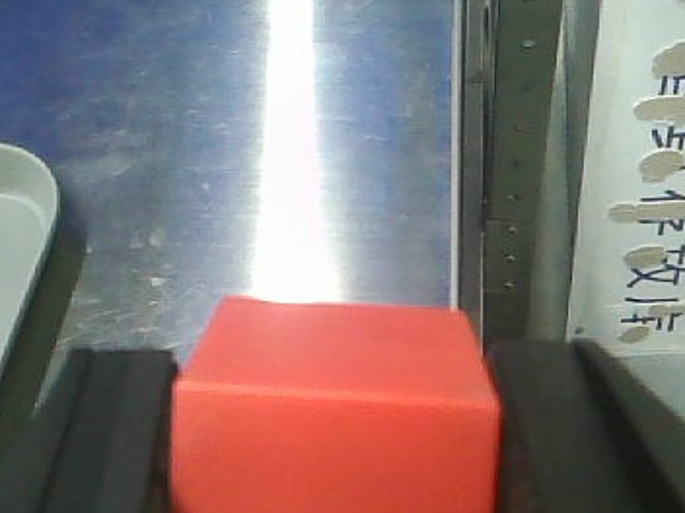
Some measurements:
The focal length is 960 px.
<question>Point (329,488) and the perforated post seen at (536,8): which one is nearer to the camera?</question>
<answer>point (329,488)</answer>
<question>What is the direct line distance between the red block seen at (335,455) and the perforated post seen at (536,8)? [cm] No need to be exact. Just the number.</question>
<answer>67</answer>
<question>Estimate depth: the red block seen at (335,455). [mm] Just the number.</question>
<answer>98</answer>
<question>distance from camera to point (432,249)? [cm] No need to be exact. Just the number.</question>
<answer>29</answer>
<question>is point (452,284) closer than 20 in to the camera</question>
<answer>yes</answer>
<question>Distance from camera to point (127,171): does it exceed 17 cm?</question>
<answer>yes</answer>
